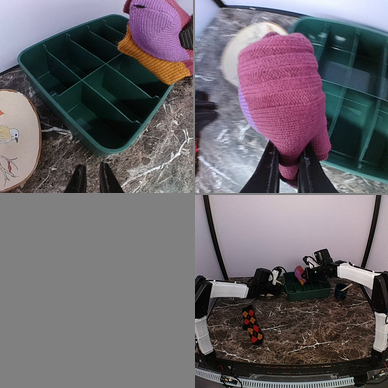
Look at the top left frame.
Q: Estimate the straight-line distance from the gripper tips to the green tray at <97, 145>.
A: 6.3 centimetres.
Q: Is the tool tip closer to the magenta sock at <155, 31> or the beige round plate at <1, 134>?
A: The magenta sock.
